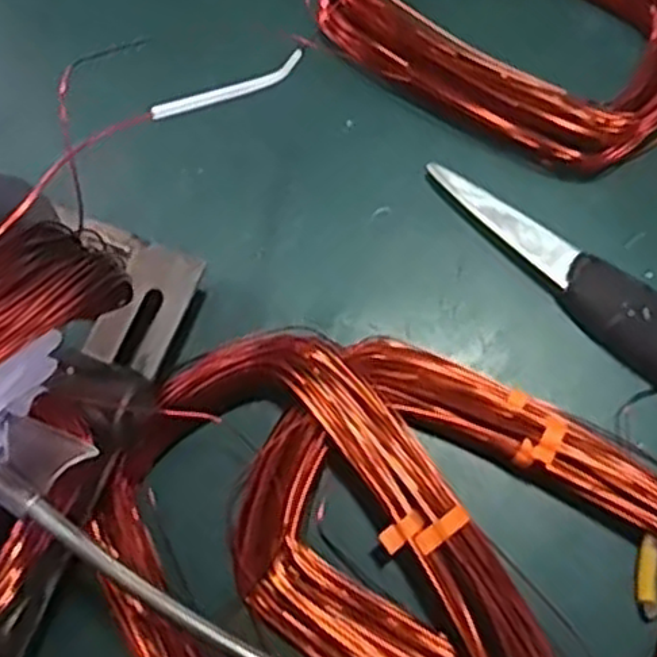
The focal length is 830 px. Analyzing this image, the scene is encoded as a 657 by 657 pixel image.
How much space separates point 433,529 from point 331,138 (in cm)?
17.6

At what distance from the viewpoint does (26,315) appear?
0.610ft

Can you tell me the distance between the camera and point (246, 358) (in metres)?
0.33

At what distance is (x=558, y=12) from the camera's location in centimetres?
38.8

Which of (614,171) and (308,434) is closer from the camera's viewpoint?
(308,434)

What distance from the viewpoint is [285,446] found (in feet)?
1.08

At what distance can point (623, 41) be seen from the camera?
378 millimetres

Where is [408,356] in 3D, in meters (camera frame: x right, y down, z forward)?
(0.032, 0.009, 0.334)

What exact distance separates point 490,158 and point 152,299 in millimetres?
165

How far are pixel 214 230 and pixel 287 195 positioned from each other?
0.119 feet

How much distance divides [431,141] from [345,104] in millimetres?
44

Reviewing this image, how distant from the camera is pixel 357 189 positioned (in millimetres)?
372

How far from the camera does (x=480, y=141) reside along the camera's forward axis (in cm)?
37.8

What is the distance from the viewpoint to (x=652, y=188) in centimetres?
36.4

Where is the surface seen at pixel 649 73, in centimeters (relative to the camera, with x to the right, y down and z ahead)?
(14.7, -11.6, 36.3)

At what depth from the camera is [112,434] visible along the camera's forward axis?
299 mm

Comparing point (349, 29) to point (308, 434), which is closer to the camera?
point (308, 434)

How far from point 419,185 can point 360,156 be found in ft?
0.10

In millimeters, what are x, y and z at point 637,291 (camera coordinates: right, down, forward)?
(125, -16, 335)

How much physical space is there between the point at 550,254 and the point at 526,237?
0.01 m
